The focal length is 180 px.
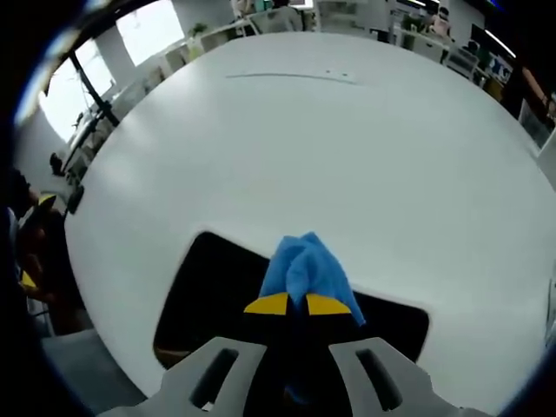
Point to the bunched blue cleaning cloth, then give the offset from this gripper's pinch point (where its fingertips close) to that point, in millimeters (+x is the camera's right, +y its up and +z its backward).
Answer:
(304, 265), offset (0, 21, 10)

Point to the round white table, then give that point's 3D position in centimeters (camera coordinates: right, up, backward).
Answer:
[304, 156], at (1.8, 6.0, -19.1)

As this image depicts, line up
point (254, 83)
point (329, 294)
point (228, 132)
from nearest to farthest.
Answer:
point (329, 294)
point (228, 132)
point (254, 83)

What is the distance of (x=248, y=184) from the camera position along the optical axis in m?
0.184

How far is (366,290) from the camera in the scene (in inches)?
5.04

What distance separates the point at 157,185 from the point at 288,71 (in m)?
0.329

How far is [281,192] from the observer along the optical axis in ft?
0.574

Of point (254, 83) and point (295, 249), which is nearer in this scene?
point (295, 249)

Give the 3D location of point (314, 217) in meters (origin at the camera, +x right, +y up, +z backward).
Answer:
(0.023, -0.004, -0.160)

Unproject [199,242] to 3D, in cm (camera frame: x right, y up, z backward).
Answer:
(-8.4, -2.9, -15.9)

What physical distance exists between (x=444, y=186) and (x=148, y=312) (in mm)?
365

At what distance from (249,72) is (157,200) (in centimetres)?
34.3

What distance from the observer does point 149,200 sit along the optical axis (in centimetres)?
19.7

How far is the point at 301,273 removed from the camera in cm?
11.4

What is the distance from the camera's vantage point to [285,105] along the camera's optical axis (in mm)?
239

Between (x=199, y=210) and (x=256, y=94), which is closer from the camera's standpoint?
(x=199, y=210)

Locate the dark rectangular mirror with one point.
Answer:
[208,292]

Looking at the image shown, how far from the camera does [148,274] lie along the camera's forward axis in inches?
6.02

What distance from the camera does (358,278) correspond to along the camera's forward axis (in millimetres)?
133

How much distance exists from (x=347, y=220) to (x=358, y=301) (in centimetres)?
7.0
